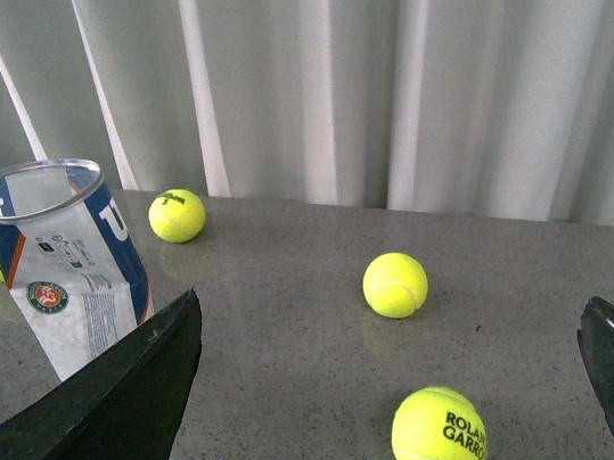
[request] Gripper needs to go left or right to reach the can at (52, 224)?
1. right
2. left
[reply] 2
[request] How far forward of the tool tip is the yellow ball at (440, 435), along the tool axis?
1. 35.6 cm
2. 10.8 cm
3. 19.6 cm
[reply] 2
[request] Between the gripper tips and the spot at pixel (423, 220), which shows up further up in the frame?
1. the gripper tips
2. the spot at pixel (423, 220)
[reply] 2
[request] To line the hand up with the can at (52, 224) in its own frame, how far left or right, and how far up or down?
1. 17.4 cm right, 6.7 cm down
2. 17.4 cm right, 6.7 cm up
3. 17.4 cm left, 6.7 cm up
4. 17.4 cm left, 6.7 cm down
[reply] 4
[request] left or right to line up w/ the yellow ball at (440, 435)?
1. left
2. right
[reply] 2
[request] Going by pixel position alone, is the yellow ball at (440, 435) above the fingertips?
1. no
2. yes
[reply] 1
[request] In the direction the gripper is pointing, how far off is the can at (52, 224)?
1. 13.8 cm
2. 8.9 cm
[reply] 1
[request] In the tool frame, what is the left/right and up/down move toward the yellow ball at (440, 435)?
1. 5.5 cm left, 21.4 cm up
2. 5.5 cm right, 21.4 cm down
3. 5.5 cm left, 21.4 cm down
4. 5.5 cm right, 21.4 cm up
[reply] 2
